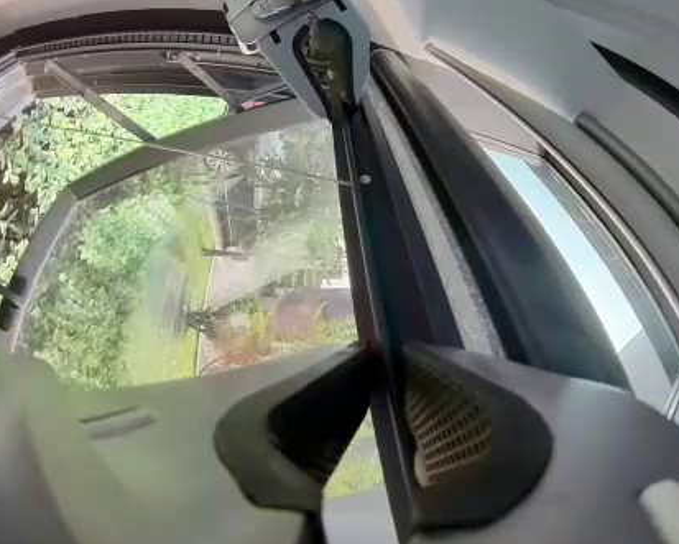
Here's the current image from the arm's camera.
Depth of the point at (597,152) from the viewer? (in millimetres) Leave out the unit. 378
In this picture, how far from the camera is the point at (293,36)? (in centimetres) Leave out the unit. 15.9
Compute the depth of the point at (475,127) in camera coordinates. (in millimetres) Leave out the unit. 503
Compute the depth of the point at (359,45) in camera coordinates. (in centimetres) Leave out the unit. 16.8
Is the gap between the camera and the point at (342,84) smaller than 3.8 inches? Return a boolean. False
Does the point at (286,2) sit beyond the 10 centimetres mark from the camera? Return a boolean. True
